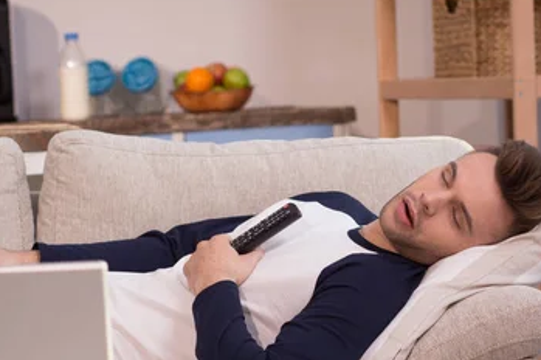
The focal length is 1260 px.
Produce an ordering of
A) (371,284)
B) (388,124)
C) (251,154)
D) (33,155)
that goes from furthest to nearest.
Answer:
1. (388,124)
2. (33,155)
3. (251,154)
4. (371,284)

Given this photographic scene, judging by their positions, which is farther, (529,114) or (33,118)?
(33,118)

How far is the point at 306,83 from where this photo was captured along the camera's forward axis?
4.33 meters

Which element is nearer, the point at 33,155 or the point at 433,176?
the point at 433,176

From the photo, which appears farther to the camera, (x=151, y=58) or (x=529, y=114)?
(x=151, y=58)

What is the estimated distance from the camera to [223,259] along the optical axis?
197cm

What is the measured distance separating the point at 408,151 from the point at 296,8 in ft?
5.85

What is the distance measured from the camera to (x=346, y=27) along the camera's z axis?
4344mm

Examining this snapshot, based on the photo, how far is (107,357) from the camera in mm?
1203

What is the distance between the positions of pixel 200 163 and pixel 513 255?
71cm

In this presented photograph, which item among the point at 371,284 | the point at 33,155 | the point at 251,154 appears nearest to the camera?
the point at 371,284

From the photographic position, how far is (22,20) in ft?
13.7

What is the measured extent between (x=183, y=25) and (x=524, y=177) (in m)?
2.36

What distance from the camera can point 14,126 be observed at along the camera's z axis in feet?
11.4

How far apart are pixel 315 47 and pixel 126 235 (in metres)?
2.01

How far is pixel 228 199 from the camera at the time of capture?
250 centimetres

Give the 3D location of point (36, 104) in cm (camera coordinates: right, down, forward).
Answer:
(-78, -25, 421)

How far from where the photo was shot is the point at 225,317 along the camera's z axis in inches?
71.5

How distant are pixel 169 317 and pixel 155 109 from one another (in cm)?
222

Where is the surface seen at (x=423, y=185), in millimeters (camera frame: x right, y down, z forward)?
(256, 9, 2106)

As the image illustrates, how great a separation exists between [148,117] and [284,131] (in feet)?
1.41

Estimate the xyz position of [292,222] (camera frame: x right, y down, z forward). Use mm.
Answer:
(35, 68, 2012)

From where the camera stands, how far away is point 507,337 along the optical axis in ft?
6.71
